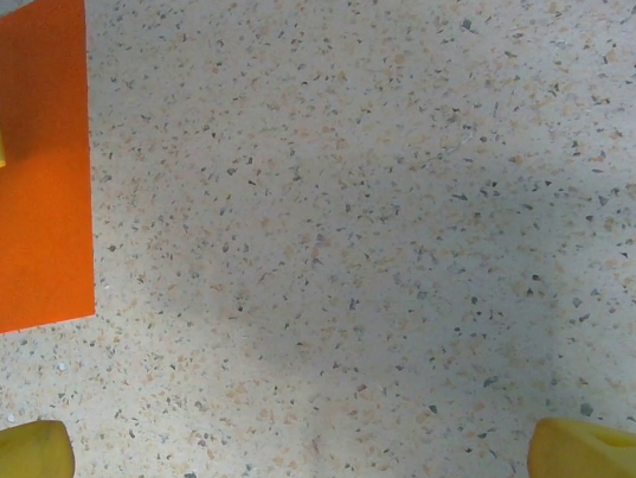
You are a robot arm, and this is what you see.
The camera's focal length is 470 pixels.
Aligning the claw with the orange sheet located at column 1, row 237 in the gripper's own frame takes 0.162 m left and 0.023 m down.
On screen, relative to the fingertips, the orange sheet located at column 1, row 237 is higher.
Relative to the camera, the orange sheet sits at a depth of 0.253 m.
